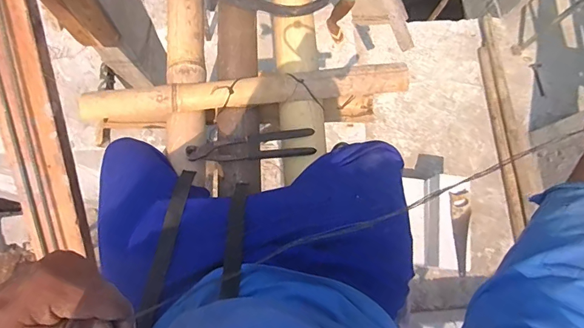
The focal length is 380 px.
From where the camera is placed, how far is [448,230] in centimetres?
244.5

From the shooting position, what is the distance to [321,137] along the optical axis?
0.703 metres

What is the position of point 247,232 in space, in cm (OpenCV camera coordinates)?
(-6.7, 10.0, 55.7)

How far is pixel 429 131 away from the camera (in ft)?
9.107

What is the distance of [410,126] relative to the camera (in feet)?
9.272

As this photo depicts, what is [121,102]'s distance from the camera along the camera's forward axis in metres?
0.653

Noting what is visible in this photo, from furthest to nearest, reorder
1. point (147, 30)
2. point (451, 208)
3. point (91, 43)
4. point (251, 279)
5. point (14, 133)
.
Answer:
point (451, 208), point (147, 30), point (91, 43), point (14, 133), point (251, 279)

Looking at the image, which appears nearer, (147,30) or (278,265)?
(278,265)

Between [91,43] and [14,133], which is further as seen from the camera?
[91,43]

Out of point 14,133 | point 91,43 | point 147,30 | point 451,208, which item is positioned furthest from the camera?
point 451,208

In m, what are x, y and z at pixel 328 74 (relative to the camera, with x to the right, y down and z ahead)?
(0.067, -0.164, 0.698)

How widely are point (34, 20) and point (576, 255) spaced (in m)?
0.785

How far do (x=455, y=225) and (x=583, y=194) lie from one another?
2.191m

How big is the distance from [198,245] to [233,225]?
0.059 metres

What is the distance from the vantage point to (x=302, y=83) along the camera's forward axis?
68.4 centimetres

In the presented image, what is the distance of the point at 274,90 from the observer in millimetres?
675

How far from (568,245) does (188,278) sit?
425 millimetres

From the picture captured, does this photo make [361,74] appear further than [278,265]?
Yes

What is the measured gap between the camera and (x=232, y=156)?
0.665m

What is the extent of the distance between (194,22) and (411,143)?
2.334 meters

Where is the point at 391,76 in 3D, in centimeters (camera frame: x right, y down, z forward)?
(17.9, -16.0, 70.1)

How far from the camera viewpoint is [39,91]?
24.33 inches

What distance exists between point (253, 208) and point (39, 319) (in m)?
0.365
